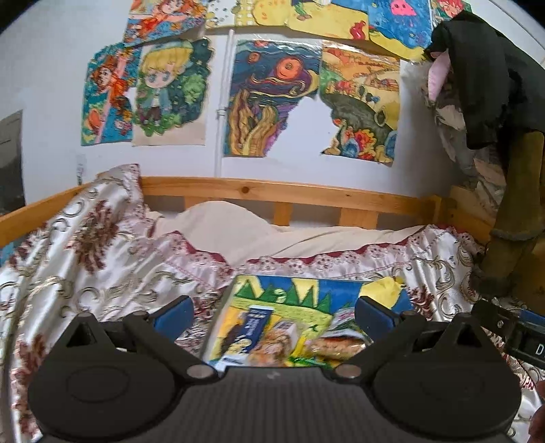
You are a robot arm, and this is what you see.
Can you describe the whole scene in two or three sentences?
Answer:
A bed with a wooden frame is covered in a patterned, pale bedspread, and a colourful board holding several packets lies on it. Bright paintings are stuck to the white wall above, and dark clothes hang at the right. Two black gripper fingers with blue tips come in from the bottom of the view.
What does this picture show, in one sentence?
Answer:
A black gripper reaches over a bed where a few packets lie on a brightly painted board, with colourful pictures on the wall behind.
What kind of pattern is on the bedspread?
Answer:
It has dark reddish-brown and tan leafy or floral motifs on a pale background.
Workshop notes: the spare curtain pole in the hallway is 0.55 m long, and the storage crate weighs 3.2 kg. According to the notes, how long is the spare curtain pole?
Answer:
The spare curtain pole is 0.55 m long.
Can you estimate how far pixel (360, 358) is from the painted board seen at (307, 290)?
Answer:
46.5 centimetres
